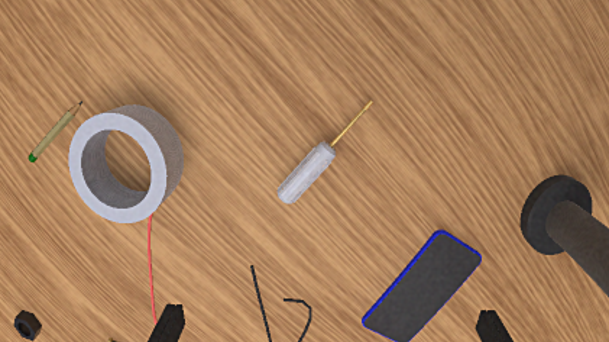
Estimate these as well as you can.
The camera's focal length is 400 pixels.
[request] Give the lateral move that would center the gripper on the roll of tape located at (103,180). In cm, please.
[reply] 22.1 to the left
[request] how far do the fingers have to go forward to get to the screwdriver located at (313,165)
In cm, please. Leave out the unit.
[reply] 23.2
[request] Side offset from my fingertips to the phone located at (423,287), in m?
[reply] 0.110 to the right
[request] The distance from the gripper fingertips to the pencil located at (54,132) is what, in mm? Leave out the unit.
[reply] 376
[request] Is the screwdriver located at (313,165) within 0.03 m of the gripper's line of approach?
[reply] yep
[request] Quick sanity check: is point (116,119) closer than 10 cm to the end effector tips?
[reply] nope
